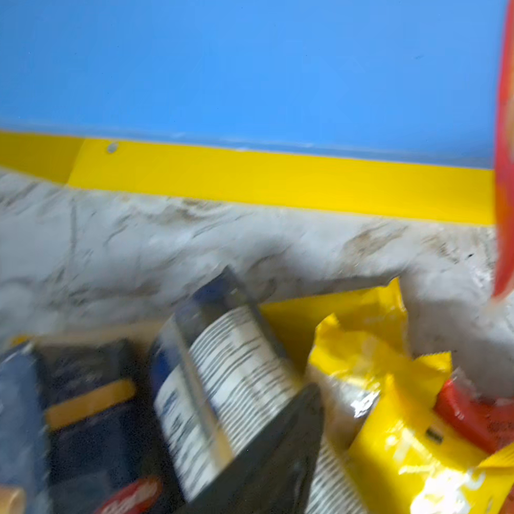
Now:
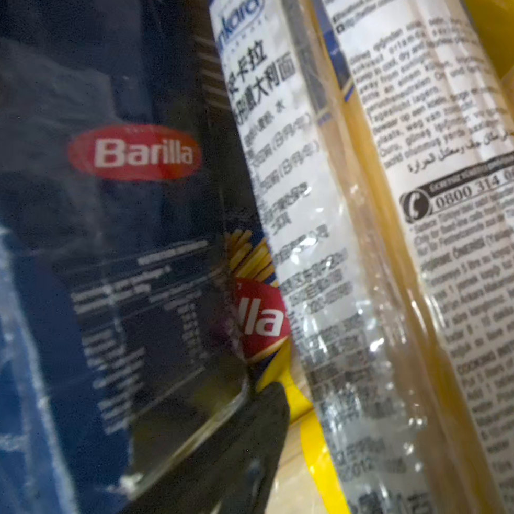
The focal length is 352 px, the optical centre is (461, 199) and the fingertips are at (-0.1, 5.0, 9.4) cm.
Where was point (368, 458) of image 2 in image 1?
out of view
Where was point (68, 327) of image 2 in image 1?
out of view
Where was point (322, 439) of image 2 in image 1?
out of view
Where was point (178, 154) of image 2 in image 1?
[147, 492]
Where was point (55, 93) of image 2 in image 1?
[81, 496]
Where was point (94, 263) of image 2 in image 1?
out of view
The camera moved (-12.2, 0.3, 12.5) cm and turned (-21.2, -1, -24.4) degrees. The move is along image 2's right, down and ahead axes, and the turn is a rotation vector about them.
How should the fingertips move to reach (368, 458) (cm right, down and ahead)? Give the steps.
Same point in image 1: out of view, so can't triangulate
Estimated depth ~ 8.3 cm
Right of the camera ~ -2.2 cm
Down from the camera ~ 5.7 cm
Offset = (right, down, depth) - fingertips = (-2.2, 5.7, 8.3) - (-0.1, 5.0, 9.4) = (-2.1, 0.7, -1.1) cm
If I closed now, would that point be between the fingertips? maybe
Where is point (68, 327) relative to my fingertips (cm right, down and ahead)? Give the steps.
Same point in image 1: out of view, so can't triangulate
Estimated depth ~ 8.2 cm
Right of the camera ~ -9.2 cm
Down from the camera ~ 2.8 cm
Offset = (right, down, depth) - fingertips = (-9.2, 2.8, 8.2) - (-0.1, 5.0, 9.4) = (-9.1, -2.2, -1.2) cm
If I closed now, would that point be between the fingertips? no
